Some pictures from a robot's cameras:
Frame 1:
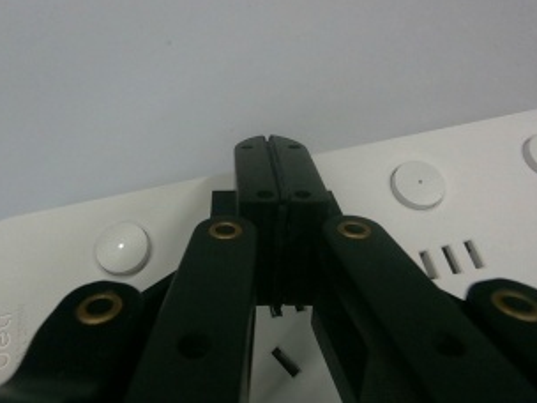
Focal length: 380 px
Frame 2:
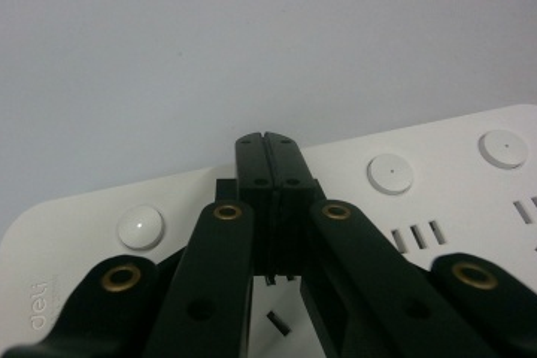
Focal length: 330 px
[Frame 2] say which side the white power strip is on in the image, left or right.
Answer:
right
